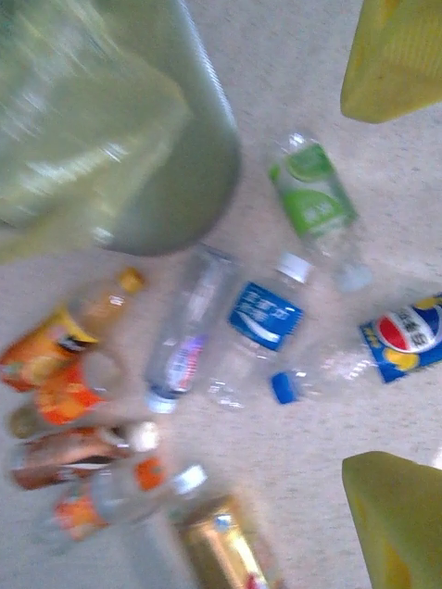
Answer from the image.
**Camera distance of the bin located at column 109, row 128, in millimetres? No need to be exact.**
About 163 mm from the camera.

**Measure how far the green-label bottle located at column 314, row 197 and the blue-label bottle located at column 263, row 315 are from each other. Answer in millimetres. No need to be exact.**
I'd say 116 mm.

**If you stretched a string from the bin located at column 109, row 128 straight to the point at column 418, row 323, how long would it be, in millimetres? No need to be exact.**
267 mm or so.

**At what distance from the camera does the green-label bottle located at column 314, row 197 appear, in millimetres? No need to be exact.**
It's about 326 mm away.

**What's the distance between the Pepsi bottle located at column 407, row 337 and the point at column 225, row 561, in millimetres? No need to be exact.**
About 256 mm.

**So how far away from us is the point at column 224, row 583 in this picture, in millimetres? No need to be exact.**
321 mm, roughly.

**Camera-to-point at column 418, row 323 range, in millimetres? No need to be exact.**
Depth: 293 mm.

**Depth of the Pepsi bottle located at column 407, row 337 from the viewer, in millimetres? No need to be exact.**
About 293 mm.

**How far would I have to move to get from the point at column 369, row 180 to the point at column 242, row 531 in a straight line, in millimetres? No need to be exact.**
About 368 mm, straight-line.

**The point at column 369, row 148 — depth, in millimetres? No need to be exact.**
Roughly 367 mm.

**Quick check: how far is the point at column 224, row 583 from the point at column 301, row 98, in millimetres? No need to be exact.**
Straight line: 486 mm.

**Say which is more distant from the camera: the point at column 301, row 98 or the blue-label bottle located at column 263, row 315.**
The point at column 301, row 98 is the farther one.

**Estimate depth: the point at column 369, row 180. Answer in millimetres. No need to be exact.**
Around 365 mm.

